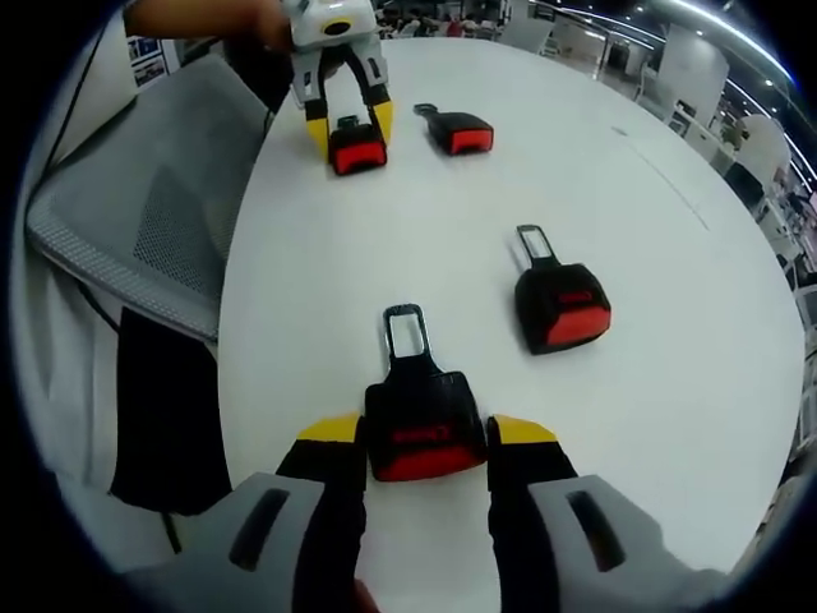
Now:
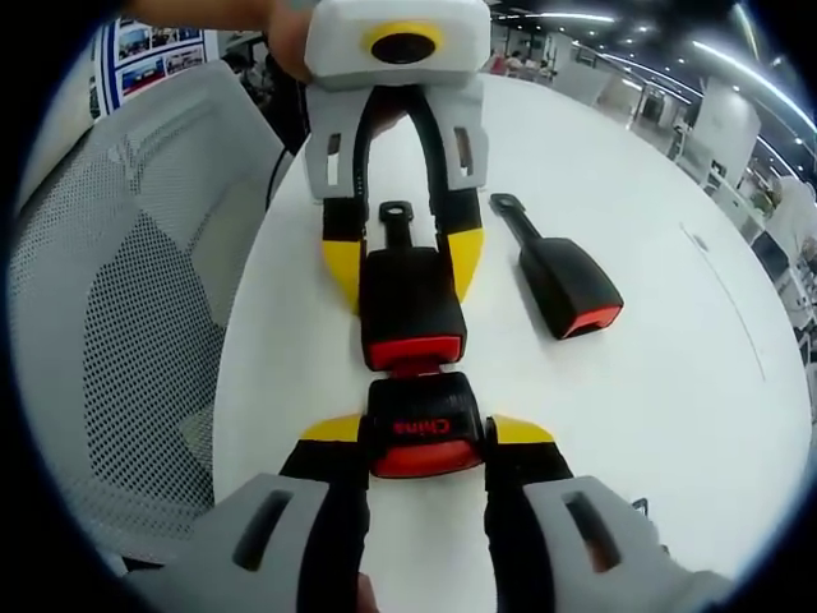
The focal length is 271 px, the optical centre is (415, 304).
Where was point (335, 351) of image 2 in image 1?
[312, 183]
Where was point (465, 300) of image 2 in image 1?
[389, 153]
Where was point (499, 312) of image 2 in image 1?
[411, 155]
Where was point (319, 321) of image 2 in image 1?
[302, 174]
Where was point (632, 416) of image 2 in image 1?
[521, 199]
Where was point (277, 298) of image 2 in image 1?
[276, 173]
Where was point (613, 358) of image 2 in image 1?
[499, 172]
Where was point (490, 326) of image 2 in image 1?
[404, 160]
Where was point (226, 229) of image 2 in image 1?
[234, 157]
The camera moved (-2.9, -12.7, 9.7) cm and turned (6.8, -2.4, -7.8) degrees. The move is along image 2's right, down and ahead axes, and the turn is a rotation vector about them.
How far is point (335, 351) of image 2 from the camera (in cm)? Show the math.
In image 1: (312, 183)
Lens distortion: too large to triangulate
Depth by eye: about 14.8 cm
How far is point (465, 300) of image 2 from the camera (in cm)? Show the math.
In image 1: (389, 153)
Lens distortion: too large to triangulate
Depth by eye: about 17.3 cm
